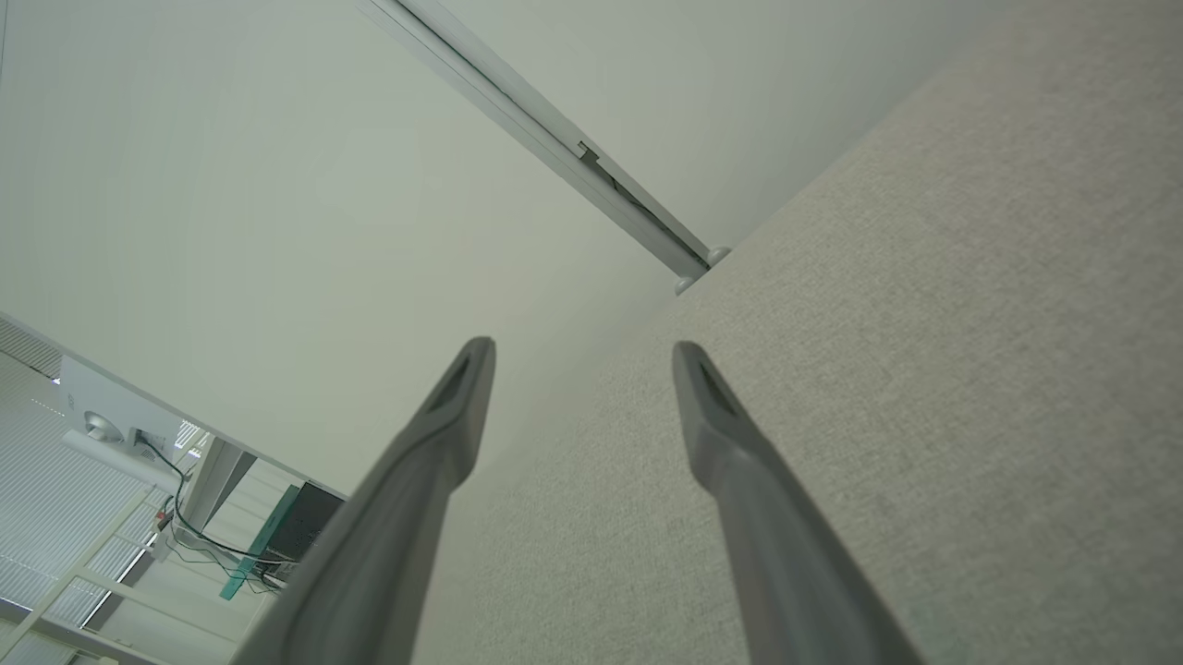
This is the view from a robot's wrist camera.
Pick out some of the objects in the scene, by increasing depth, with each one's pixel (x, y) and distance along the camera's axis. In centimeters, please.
- white partition panel: [722, 112], 58.2 cm
- white partition panel: [274, 223], 72.1 cm

